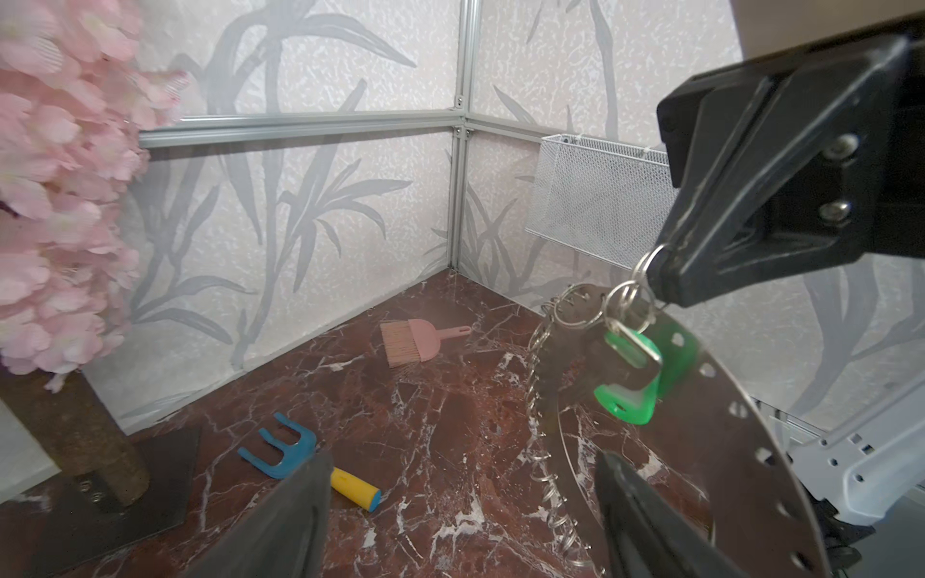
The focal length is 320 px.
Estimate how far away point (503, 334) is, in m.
0.74
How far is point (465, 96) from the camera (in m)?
0.80
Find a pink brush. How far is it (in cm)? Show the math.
Position in the image: (416, 343)
Opposite edges: (384, 346), (471, 328)
Apparent size = √((471 − 384)² + (346 − 328)²) = 89 px
Physical size ≈ 19.7 cm
Distance = focal length × physical size / apparent size = 320 × 19.7 / 89 = 70.8 cm
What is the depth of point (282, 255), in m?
0.61
